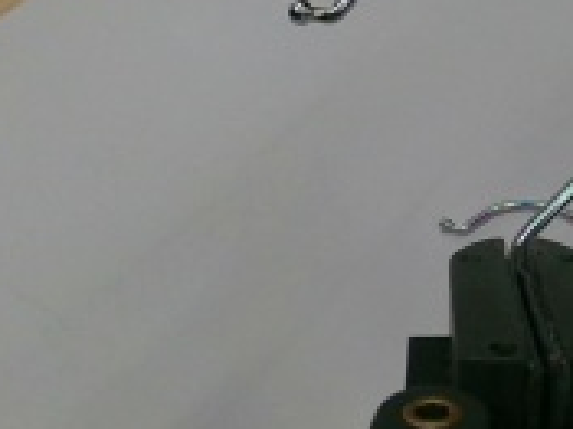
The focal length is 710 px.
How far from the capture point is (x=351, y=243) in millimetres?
217

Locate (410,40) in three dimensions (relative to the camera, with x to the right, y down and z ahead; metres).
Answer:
(0.047, -0.065, 0.265)

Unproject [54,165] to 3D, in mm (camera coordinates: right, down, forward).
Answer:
(-76, -16, 265)

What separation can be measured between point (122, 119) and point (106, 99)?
0.013m

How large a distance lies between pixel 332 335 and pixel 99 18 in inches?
7.01

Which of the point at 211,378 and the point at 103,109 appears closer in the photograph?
the point at 211,378

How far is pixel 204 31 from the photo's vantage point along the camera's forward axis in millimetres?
292

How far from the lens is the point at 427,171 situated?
227mm

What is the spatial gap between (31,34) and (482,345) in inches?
10.83

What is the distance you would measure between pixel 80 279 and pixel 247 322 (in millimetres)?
56

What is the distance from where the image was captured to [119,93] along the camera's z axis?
11.05 inches

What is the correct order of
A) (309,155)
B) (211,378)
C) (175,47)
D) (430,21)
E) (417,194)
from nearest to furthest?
(211,378)
(417,194)
(309,155)
(430,21)
(175,47)

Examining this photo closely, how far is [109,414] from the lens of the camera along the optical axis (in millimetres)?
203

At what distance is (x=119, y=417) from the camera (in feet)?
0.662

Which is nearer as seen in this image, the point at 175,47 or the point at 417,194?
the point at 417,194

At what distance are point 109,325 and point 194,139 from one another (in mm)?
73

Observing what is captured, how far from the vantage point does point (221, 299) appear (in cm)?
21.7

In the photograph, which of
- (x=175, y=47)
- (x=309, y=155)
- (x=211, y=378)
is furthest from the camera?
(x=175, y=47)

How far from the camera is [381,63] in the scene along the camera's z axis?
26.1 cm

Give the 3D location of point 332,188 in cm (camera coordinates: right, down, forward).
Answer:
(1.6, -0.8, 23.2)

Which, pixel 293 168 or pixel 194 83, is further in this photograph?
pixel 194 83

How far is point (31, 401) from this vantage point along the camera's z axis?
21.2 cm

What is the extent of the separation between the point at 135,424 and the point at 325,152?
0.103m
